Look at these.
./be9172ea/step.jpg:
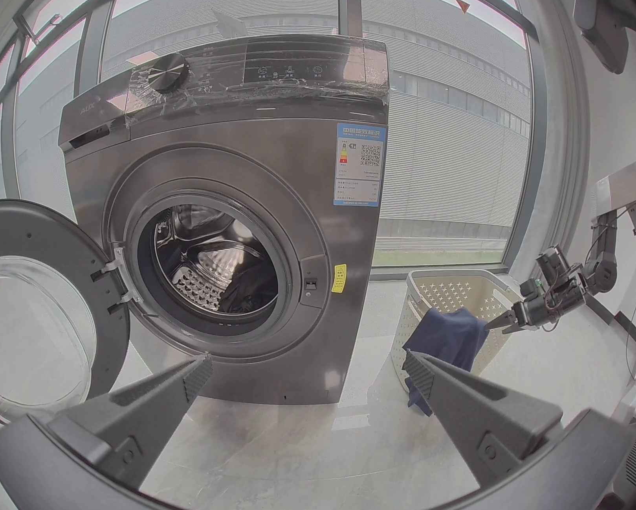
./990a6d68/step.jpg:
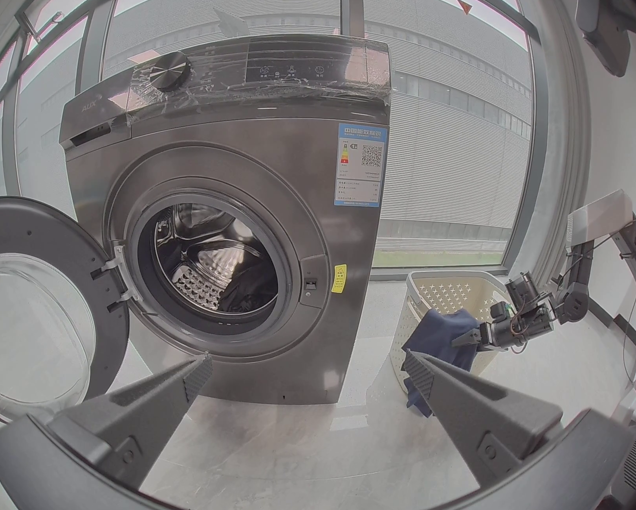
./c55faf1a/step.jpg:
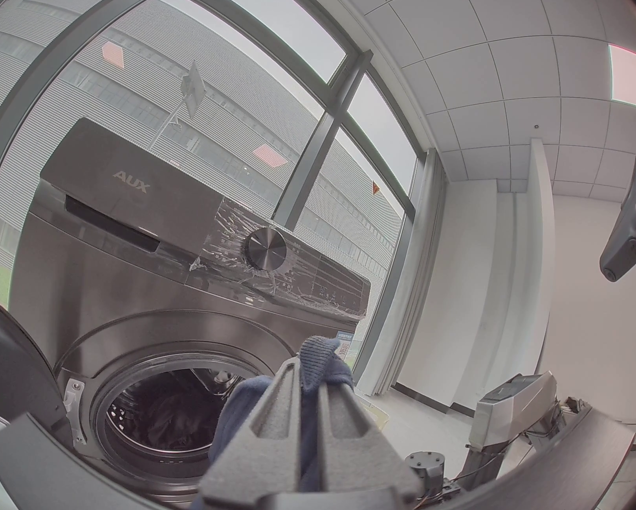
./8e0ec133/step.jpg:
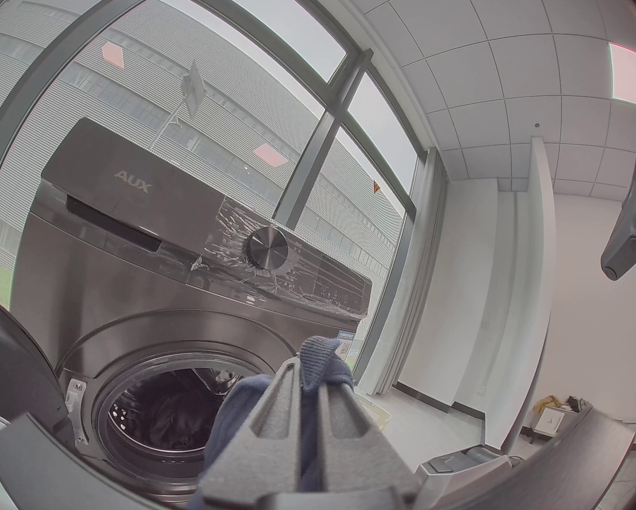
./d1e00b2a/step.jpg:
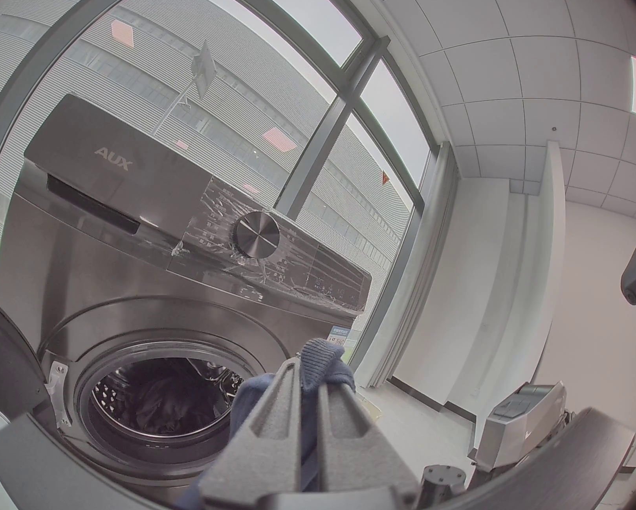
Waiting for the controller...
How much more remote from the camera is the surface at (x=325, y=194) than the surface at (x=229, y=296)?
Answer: approximately 105.2 cm
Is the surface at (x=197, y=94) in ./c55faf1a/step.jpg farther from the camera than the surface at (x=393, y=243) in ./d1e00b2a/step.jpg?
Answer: no
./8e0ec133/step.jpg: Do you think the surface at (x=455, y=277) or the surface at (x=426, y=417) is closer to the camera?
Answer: the surface at (x=426, y=417)
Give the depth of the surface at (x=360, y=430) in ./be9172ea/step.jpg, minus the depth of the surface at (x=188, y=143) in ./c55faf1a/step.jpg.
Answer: -31.6 cm
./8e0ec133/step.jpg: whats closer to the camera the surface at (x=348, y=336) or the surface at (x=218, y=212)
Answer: the surface at (x=218, y=212)
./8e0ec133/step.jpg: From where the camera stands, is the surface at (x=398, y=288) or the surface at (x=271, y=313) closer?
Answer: the surface at (x=271, y=313)
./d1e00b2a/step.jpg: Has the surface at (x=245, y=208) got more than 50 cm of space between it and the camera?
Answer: no
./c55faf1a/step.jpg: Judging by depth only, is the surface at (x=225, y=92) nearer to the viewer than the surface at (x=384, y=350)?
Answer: yes
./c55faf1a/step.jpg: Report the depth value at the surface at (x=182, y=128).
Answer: approximately 75.5 cm
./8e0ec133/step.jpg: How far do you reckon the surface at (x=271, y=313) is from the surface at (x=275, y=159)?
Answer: approximately 107.2 cm
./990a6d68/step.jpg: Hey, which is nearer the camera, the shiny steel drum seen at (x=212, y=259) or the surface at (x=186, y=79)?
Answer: the surface at (x=186, y=79)
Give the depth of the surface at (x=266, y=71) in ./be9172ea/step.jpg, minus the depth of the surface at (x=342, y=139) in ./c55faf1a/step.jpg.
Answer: -121.6 cm
